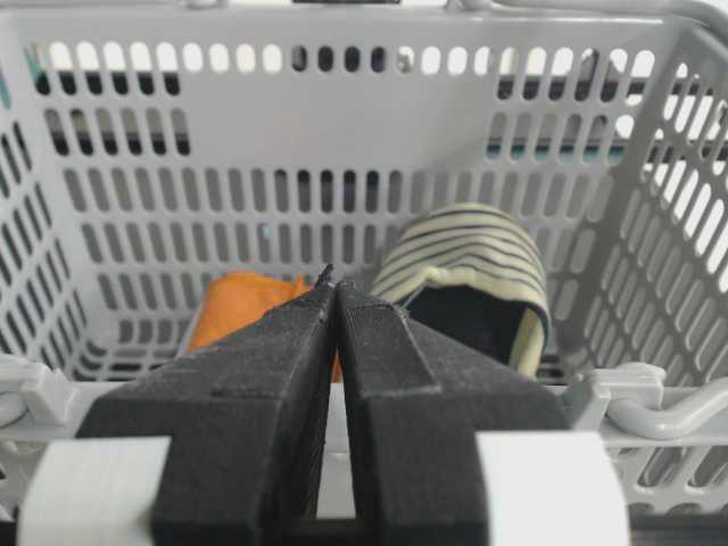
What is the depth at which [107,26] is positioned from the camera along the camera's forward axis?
356 mm

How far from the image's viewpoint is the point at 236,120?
0.396 metres

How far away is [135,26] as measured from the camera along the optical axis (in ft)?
1.169

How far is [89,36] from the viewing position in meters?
0.360
